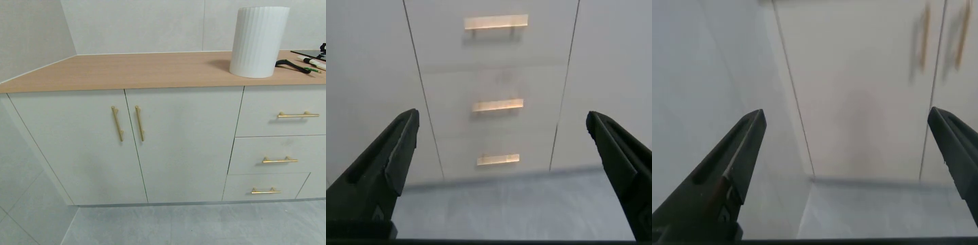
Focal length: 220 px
depth at the cabinet doors at (887, 88) (centimetres): 61.1
depth to the spot at (871, 165) (centimetres): 79.6
depth to the spot at (790, 234) (centimetres): 78.1
the spot at (813, 132) depth (from camera) (centimetres): 76.2
